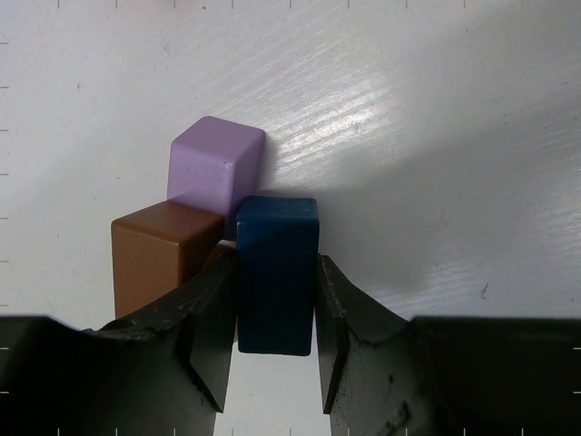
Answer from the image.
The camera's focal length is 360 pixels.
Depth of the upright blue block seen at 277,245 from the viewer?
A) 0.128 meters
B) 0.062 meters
A
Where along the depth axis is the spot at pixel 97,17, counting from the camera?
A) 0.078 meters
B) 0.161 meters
B
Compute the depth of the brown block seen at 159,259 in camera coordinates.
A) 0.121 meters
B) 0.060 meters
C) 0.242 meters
A
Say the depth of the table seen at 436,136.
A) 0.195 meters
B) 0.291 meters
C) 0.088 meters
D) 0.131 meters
D
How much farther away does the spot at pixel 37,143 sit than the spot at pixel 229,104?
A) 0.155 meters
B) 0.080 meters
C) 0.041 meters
C
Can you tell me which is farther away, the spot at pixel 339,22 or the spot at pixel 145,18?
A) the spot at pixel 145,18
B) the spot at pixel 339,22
A
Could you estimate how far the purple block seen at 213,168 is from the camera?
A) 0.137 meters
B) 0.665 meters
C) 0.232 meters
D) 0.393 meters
A
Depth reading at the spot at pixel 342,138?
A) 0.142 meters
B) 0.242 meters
A
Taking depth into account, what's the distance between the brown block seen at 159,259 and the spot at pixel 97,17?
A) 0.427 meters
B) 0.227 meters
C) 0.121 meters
C
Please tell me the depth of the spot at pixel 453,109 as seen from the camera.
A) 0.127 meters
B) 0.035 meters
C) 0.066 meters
A
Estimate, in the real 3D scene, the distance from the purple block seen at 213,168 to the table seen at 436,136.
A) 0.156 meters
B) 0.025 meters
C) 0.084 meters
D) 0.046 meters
C
